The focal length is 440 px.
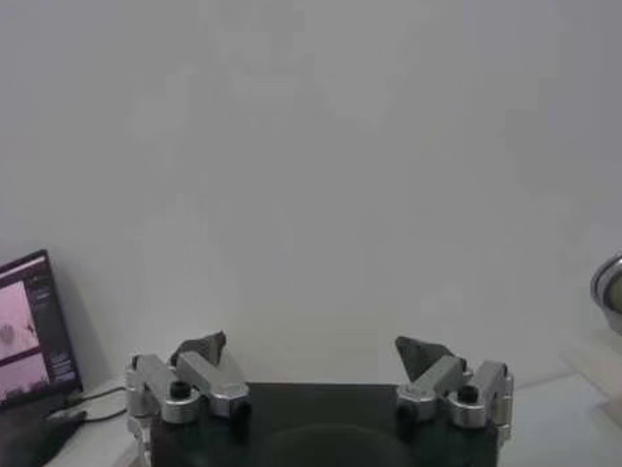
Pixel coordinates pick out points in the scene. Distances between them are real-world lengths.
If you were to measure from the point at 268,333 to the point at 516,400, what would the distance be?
37.6 cm

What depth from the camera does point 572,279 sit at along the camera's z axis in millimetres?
623

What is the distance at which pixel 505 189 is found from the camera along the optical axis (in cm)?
62.1

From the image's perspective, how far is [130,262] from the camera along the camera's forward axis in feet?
2.372

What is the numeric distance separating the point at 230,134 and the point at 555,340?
1.863 feet

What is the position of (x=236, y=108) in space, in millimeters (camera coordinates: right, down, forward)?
(-115, -192, 666)

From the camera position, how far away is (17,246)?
2.469 feet

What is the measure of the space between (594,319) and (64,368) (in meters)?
0.818

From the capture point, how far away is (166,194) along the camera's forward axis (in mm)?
699

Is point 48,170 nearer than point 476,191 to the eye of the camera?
No

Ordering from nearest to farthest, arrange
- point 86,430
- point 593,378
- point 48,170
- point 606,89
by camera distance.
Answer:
point 593,378 < point 86,430 < point 606,89 < point 48,170

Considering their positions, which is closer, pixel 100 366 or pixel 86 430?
pixel 86 430

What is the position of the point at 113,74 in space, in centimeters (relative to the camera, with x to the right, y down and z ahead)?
(-31.9, -25.5, 68.9)

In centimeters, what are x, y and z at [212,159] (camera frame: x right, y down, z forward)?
(-15.5, -11.5, 68.1)

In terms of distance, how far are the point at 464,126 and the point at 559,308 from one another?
0.291 meters

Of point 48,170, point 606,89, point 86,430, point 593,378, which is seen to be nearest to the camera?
point 593,378

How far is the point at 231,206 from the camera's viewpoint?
686 millimetres

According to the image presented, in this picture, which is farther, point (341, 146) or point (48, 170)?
point (48, 170)

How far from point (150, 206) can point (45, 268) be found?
0.212 m

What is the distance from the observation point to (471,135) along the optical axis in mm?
619

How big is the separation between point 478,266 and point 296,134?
12.96 inches

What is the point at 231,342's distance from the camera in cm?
71.2

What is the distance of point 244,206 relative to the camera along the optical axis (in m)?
0.682
